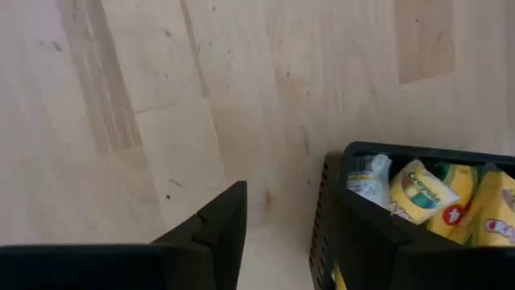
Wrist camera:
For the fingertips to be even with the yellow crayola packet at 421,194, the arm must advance 3 cm.
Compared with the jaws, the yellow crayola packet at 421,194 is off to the right.
